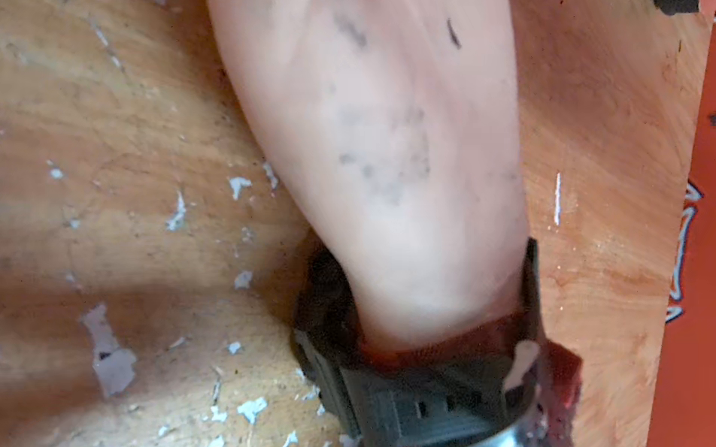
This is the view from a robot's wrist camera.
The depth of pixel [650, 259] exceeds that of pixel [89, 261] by 15.3in.
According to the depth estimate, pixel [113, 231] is 4.2in from the camera.
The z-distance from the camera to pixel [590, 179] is 13.3in.
